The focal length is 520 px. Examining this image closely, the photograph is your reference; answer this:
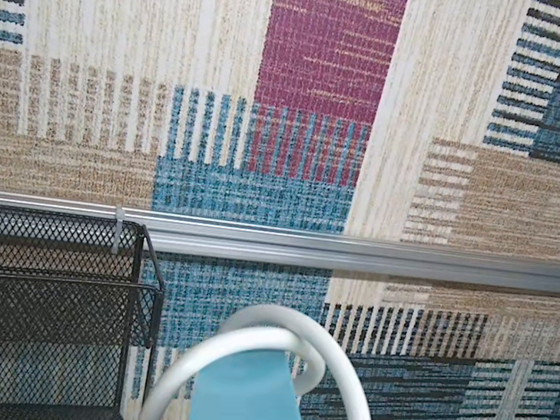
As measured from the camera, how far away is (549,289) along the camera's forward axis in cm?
67.2

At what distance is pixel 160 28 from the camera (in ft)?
1.367

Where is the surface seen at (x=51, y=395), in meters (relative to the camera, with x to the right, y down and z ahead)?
(-0.217, 0.164, 0.456)

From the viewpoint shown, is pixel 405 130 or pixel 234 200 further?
pixel 405 130

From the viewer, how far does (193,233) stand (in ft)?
1.477

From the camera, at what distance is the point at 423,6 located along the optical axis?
1.702 ft

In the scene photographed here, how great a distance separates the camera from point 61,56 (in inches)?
15.37

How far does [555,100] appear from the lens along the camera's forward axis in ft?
2.051

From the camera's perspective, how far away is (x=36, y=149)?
1.310 feet

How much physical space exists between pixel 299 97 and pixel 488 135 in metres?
0.243

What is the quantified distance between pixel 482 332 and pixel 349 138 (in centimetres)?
33.0

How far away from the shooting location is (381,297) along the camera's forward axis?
605mm

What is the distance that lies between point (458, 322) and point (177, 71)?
0.454 meters

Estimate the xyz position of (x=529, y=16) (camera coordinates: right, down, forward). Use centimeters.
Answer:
(25.7, -18.4, 58.3)

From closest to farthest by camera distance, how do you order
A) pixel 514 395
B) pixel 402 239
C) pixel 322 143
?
pixel 322 143 < pixel 402 239 < pixel 514 395

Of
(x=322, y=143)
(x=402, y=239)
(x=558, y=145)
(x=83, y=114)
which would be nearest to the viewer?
(x=83, y=114)

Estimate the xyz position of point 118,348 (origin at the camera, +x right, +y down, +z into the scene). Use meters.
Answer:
(-0.156, 0.125, 0.472)

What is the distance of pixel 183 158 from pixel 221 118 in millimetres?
46

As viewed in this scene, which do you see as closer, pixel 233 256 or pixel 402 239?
pixel 233 256

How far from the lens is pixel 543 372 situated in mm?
742

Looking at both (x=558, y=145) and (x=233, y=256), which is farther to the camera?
(x=558, y=145)

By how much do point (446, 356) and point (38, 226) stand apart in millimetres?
518

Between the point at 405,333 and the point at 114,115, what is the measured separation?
41.6cm
